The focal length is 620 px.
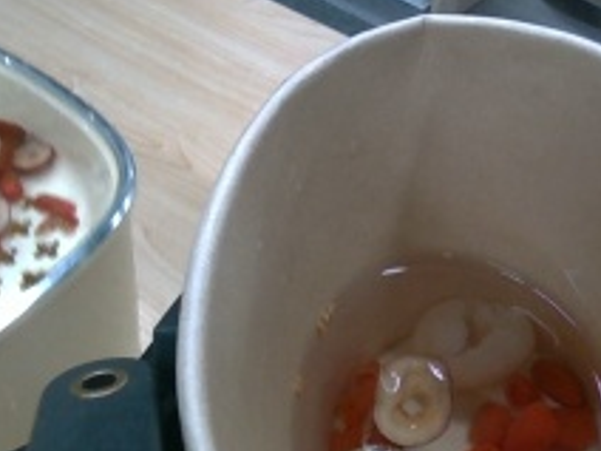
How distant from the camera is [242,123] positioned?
0.406m

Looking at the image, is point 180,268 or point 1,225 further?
point 180,268

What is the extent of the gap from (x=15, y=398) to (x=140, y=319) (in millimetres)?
133

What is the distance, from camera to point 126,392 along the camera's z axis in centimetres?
7.0

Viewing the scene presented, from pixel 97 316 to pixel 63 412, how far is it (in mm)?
125

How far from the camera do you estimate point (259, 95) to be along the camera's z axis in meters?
0.428

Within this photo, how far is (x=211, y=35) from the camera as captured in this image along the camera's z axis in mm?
474

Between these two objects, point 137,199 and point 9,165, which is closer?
point 9,165

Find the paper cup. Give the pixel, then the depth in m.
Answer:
[489, 296], 0.136 m

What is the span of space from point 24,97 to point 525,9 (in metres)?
1.823

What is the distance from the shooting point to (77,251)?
6.53 inches

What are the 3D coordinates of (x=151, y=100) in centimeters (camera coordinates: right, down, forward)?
(-9.3, -8.0, 41.7)

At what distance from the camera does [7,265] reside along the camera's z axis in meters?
0.194

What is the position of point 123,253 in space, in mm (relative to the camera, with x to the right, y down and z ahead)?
(-50, 8, 189)

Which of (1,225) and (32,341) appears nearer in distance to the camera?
(32,341)

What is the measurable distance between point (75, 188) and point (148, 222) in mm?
134

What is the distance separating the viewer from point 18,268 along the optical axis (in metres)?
0.195

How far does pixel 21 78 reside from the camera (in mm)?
216
